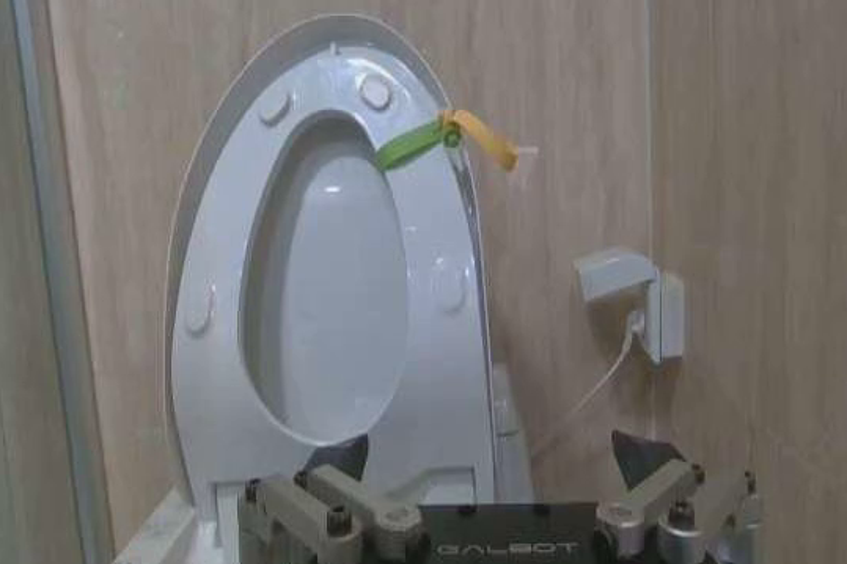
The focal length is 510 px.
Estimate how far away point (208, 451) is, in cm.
59.9
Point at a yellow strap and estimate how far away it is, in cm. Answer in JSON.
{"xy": [448, 117], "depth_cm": 58.6}
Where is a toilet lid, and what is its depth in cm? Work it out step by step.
Pixel: (327, 305)
Edge pixels: (168, 272), (480, 253)
Apparent span = √((480 − 168)² + (272 − 253)²) = 313 px
Real span ≈ 37.2 cm
Distance from the camera = focal length × real span ÷ apparent span = 510 × 37.2 ÷ 313 = 60.6 cm
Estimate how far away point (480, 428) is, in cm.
57.1
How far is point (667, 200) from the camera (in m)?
0.831
